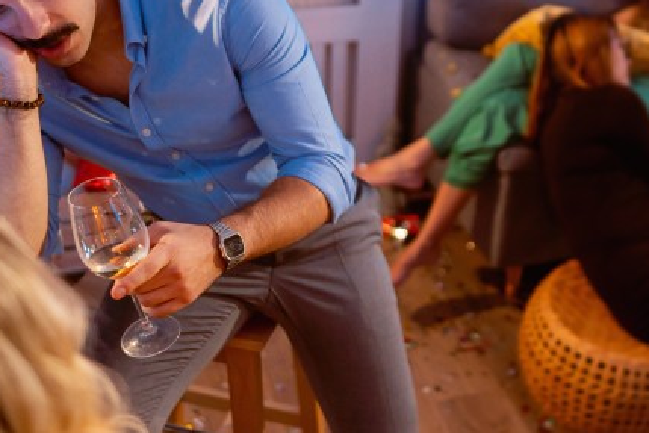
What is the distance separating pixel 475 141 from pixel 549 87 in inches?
11.4

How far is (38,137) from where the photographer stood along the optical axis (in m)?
1.36

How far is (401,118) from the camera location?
128 inches

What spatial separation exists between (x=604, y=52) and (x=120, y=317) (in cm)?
126

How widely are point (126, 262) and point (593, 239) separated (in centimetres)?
113

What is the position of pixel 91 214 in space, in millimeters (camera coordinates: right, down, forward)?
(-305, -3, 1164)

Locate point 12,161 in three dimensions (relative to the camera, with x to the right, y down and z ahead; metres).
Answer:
(-0.46, -0.08, 1.33)

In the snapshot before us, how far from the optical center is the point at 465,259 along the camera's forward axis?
9.21 feet

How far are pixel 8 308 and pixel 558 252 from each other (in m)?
2.10

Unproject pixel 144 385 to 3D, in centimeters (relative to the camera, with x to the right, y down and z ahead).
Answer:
(-28, 26, 136)

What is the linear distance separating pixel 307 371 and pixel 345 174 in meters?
0.33

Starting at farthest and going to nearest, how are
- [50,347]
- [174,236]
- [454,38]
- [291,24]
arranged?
1. [454,38]
2. [291,24]
3. [174,236]
4. [50,347]

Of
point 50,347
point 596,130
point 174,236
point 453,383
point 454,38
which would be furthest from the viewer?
point 454,38

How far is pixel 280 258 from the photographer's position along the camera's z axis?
1.43 metres

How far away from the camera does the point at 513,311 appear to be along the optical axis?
2575 mm

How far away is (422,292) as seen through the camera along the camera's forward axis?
2.63 m

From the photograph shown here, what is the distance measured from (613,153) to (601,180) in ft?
0.24

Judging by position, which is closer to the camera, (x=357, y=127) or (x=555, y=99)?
(x=555, y=99)

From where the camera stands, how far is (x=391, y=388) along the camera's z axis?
138 cm

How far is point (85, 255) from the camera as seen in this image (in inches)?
46.7

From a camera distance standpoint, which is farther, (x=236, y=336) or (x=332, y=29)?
(x=332, y=29)

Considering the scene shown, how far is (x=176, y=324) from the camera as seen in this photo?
1394 millimetres

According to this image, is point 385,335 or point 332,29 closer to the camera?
point 385,335
